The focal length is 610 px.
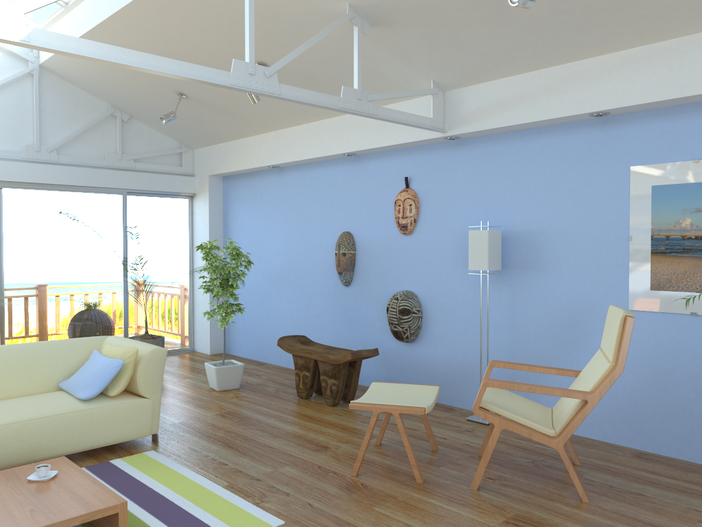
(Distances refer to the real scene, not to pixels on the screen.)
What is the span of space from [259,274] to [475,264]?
3171mm

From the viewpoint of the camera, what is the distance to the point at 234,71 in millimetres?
3466

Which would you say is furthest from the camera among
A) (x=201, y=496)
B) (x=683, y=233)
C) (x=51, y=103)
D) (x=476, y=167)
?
(x=51, y=103)

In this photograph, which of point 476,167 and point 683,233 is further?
point 476,167

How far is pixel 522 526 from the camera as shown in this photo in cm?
289

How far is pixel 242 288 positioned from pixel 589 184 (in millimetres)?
4373

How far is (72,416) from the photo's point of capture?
3.70 m

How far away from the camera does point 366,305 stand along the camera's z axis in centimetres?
577

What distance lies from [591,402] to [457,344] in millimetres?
1913

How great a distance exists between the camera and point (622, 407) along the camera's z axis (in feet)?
13.3

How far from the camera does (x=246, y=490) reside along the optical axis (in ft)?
10.9

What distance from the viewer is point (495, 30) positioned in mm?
3938

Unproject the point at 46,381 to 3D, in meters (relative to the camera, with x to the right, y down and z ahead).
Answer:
(-2.10, 0.81, 4.18)

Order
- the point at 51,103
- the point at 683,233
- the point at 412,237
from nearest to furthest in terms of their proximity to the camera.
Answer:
the point at 683,233 < the point at 412,237 < the point at 51,103

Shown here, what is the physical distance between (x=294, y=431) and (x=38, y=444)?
1.65 metres

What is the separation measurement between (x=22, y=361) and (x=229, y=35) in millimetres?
2879

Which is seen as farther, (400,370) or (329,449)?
(400,370)

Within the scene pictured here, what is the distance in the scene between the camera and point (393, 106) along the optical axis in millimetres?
5207

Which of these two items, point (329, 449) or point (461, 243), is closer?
point (329, 449)

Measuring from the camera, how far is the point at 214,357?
733 centimetres

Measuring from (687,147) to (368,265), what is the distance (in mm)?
2868

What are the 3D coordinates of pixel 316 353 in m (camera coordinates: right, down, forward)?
(-0.29, 0.76, 5.14)

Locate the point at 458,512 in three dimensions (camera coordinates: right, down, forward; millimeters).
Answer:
(541, 1245, 3045)
